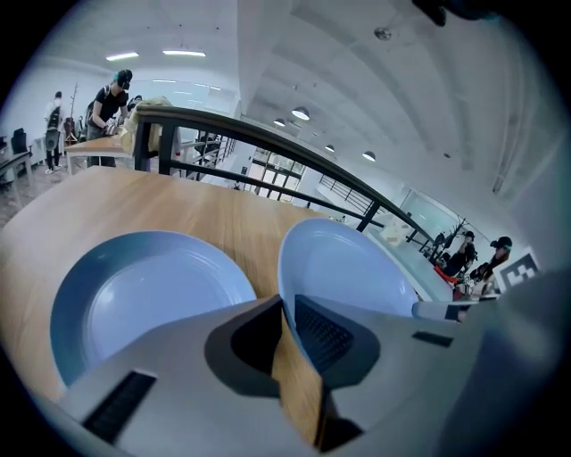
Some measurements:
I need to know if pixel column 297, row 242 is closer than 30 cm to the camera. Yes.
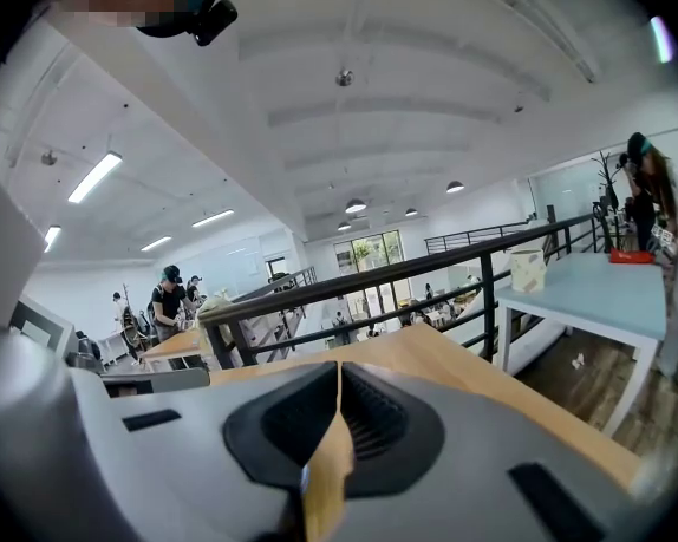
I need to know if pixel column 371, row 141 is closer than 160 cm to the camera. No.
